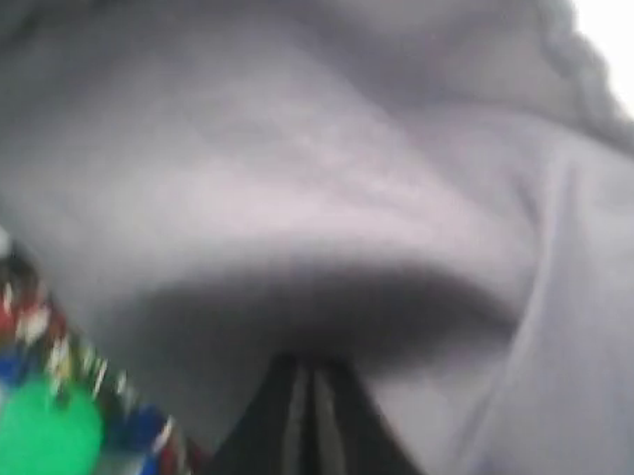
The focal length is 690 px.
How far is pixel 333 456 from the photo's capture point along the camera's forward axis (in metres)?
0.09

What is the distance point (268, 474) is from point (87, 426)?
0.09 metres

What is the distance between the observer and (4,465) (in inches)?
5.98

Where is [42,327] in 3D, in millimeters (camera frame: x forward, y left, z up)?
(162, 64, -21)

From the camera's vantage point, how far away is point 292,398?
0.328 ft

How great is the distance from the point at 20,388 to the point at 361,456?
10.1 cm

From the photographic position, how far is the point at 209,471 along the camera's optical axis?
8.2 centimetres

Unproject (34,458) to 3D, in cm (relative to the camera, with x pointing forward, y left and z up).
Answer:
(15.4, 6.2, -4.9)

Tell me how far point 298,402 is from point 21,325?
8.9 cm

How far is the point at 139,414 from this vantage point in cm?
16.5

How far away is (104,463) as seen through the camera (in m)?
0.16

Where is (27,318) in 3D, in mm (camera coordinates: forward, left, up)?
(161, 67, -19)

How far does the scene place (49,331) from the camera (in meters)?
0.16

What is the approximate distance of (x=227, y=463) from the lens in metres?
0.08

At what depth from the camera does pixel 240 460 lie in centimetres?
8.4
